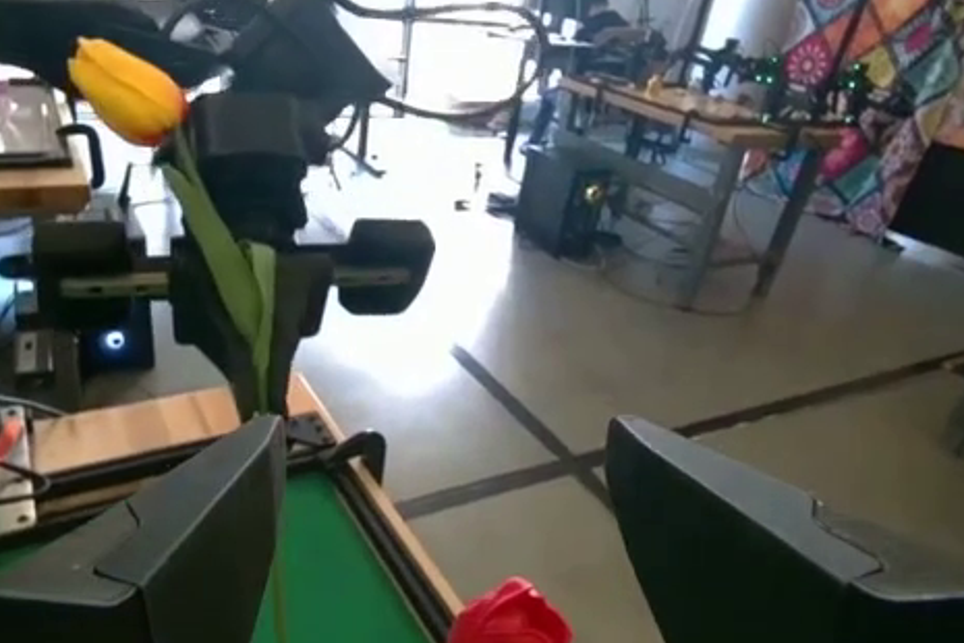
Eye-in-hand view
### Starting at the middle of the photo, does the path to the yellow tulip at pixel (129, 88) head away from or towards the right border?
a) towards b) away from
b)

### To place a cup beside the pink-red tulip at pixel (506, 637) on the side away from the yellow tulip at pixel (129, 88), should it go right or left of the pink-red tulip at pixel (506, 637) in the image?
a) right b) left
a)

